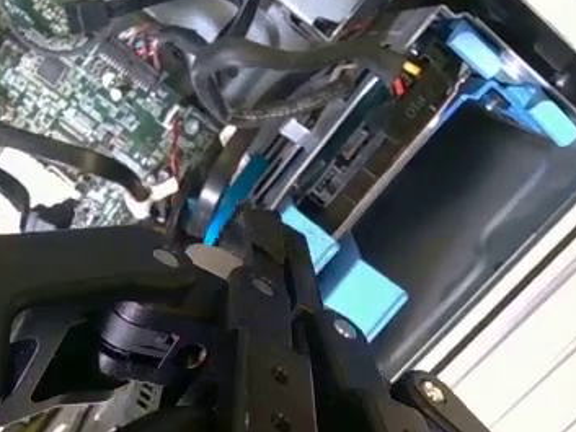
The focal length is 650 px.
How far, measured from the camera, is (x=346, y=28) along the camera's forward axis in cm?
24.6

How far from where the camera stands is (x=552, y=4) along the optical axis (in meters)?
0.178

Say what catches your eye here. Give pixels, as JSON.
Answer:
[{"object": "blue wire", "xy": [222, 202]}]

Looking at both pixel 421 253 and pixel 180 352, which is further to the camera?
pixel 421 253

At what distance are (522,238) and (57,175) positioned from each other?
0.226m

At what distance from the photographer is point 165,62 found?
321 millimetres

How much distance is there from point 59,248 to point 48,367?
0.059 ft

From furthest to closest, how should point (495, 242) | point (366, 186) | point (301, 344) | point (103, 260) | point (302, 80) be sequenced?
1. point (302, 80)
2. point (495, 242)
3. point (366, 186)
4. point (301, 344)
5. point (103, 260)

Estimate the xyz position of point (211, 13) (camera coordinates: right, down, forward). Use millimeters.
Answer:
(-38, -99, 324)

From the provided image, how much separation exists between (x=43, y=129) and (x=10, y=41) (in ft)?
0.145

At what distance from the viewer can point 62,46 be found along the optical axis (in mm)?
317

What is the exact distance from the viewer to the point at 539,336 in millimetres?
394

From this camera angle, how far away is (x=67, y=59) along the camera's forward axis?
0.318m

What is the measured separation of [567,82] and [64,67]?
22.9 cm

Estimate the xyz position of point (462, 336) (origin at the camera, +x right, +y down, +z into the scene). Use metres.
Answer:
(0.055, 0.039, 0.207)

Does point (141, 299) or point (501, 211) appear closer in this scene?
point (141, 299)

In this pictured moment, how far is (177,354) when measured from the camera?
10.6 centimetres

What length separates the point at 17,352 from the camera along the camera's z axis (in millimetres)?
89
